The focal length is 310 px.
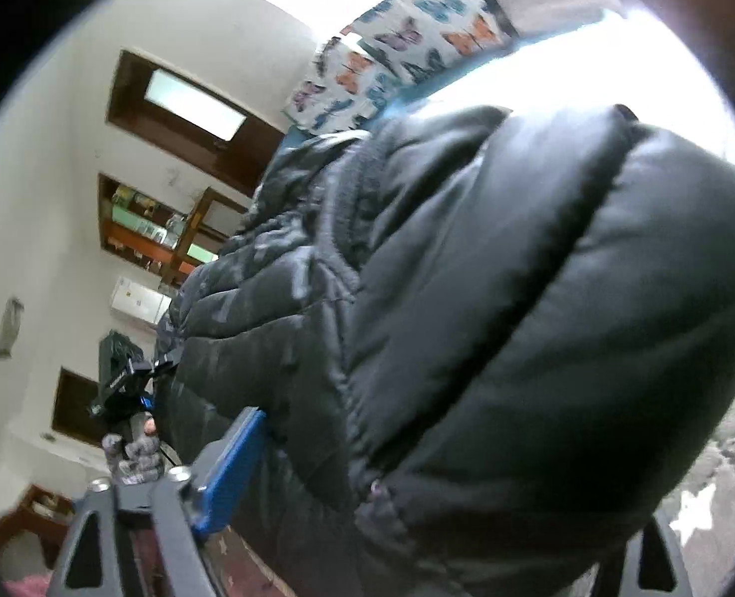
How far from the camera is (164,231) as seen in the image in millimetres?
2969

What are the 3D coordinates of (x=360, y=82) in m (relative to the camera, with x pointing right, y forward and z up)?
(-0.037, 1.353, 1.171)

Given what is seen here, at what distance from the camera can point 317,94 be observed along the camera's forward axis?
4.793 ft

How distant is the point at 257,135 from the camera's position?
86.54 inches

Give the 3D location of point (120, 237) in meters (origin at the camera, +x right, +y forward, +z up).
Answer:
(-2.925, 2.738, 0.813)

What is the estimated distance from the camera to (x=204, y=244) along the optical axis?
3.12m

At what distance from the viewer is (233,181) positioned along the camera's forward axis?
266.6 cm

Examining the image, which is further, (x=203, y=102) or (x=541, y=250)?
(x=203, y=102)

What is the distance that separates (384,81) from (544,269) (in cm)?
170.9

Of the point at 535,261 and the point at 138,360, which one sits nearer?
the point at 535,261

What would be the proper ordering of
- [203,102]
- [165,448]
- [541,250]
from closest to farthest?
[541,250] < [165,448] < [203,102]

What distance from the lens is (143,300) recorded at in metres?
3.05

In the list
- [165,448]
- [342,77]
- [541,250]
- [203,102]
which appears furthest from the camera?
[203,102]

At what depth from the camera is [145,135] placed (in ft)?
6.39

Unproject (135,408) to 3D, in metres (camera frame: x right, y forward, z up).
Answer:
(-0.285, 0.279, -0.126)

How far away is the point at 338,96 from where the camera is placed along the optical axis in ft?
4.70

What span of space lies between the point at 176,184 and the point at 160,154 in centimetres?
41.8

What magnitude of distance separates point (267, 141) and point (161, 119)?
1099 mm

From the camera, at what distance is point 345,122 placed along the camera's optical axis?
4.930 ft

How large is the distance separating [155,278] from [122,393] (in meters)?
3.92

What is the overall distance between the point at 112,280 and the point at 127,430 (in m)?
3.96

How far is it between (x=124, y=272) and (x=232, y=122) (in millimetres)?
2414
